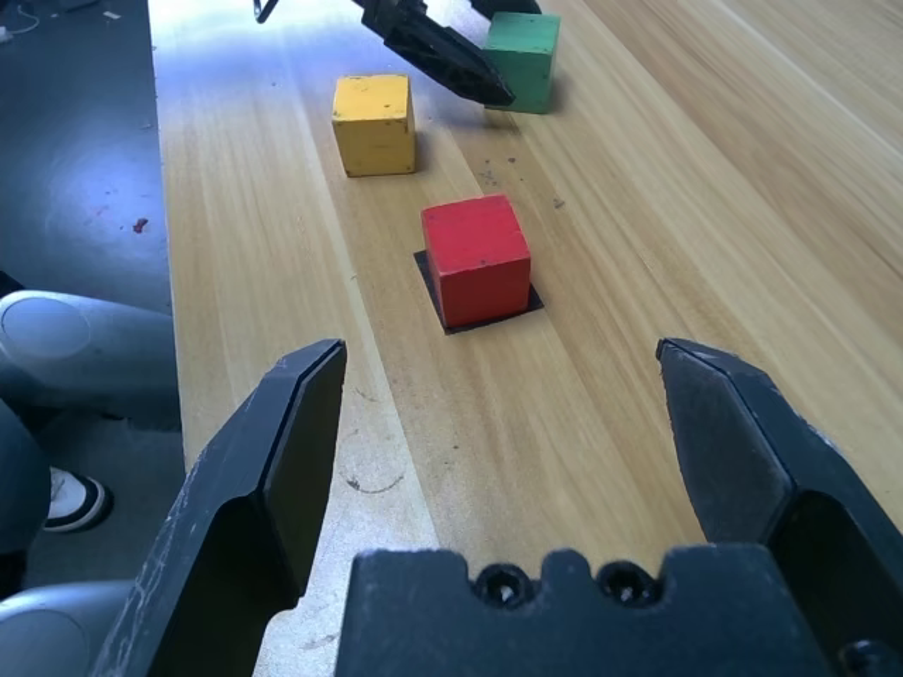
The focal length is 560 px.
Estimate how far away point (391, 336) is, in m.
0.26
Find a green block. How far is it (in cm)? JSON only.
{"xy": [522, 43], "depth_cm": 31.6}
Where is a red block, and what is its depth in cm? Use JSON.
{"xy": [477, 250], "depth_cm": 23.6}
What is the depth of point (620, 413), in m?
0.23
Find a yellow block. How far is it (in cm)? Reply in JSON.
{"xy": [371, 109], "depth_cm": 29.2}
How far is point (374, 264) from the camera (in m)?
0.28
